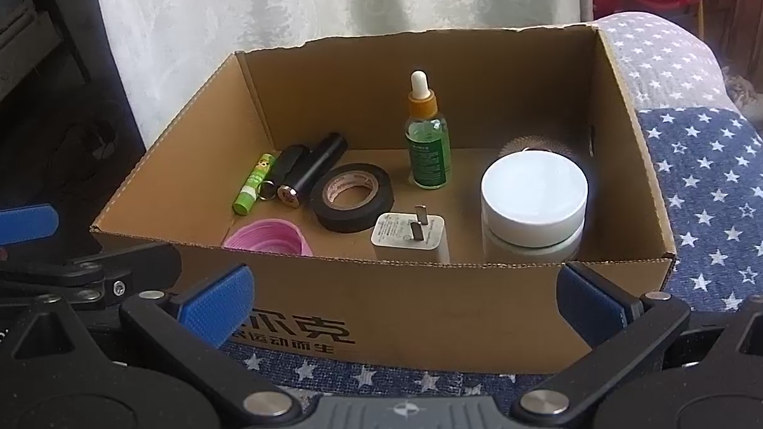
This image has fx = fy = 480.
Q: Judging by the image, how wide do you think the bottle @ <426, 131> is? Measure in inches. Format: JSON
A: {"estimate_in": 1.2}
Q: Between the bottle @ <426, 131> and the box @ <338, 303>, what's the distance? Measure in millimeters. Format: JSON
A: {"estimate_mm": 164}
